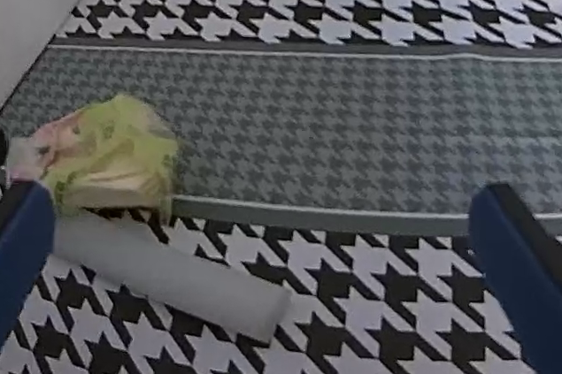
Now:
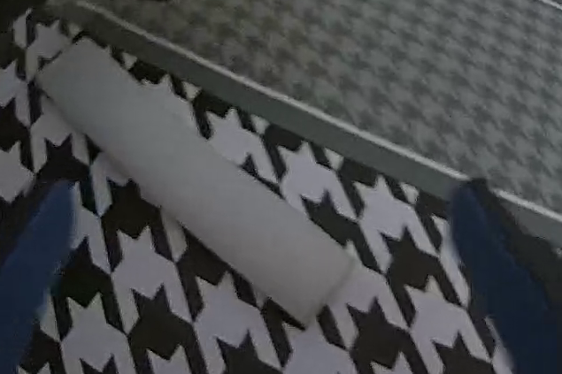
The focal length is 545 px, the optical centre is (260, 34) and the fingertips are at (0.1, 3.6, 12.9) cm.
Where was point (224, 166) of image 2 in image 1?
[183, 258]
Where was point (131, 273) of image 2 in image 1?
[140, 346]
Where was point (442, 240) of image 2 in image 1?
[353, 261]
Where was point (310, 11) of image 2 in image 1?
[216, 133]
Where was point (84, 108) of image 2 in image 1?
[78, 248]
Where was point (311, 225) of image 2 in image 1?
[253, 278]
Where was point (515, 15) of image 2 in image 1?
[377, 78]
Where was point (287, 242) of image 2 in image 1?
[238, 294]
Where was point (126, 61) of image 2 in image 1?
[95, 209]
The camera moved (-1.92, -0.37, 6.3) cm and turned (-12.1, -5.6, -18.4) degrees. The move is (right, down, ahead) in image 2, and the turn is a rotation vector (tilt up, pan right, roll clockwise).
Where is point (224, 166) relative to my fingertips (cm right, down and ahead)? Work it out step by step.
Same point in image 1: (183, 258)
Lens distortion: too large to triangulate
Estimated depth ≈ 14.2 cm
Right of the camera = (x − centre x) × depth / focal length = (224 − 260) × 14.2 / 545 = -0.9 cm
Down from the camera = (y − centre y) × depth / focal length = (166 − 34) × 14.2 / 545 = 3.4 cm
From the fingertips = (right, down, depth) − fingertips = (-0.9, 3.4, 14.2) − (0.1, 3.6, 12.9) = (-1.0, -0.2, 1.3) cm
If I closed now, would that point be between the fingertips? maybe
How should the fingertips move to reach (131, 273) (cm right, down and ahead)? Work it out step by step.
Same point in image 1: (140, 346)
Lens distortion: too large to triangulate
Estimated depth ≈ 12.6 cm
Right of the camera ≈ -3.3 cm
Down from the camera ≈ 6.1 cm
From the fingertips = (right, down, depth) − fingertips = (-3.3, 6.1, 12.6) − (0.1, 3.6, 12.9) = (-3.4, 2.5, -0.3) cm
If I closed now, would that point be between the fingertips? no
